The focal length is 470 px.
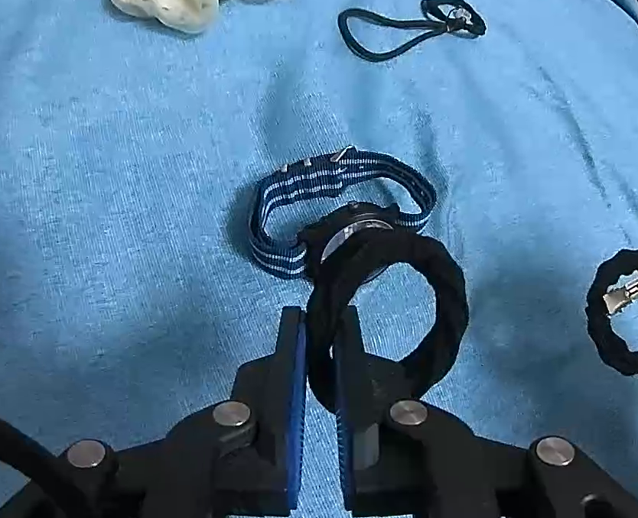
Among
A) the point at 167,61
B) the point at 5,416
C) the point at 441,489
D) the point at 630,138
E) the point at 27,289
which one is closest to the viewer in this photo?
the point at 441,489

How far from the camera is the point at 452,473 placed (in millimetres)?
66

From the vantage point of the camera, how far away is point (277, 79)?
23.2 cm

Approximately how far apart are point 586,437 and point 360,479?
18.2 centimetres

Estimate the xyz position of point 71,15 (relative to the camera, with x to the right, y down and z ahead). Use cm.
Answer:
(-13.8, -12.9, 20.7)

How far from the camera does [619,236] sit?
26.0 cm

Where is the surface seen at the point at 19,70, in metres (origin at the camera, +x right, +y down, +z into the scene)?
(-0.149, -0.088, 0.184)

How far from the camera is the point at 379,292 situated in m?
0.199

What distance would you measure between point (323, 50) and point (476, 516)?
248mm

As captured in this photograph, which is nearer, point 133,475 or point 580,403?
point 133,475

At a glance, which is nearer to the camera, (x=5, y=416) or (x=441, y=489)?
(x=441, y=489)

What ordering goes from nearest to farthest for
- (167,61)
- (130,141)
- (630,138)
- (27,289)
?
(27,289) < (130,141) < (167,61) < (630,138)

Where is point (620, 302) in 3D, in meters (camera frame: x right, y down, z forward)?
(0.106, 0.019, 0.143)

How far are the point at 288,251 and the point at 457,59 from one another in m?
0.194

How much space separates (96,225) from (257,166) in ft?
0.249

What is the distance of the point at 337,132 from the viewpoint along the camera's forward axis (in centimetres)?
22.7

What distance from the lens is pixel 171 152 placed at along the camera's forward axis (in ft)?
0.642

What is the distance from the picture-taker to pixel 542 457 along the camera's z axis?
0.068 metres

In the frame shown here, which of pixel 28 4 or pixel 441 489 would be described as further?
pixel 28 4

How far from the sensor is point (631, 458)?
0.192 metres

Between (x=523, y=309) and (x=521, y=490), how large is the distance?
162 mm

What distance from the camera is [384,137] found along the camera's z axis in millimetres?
234

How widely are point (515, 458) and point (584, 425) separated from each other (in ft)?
0.532
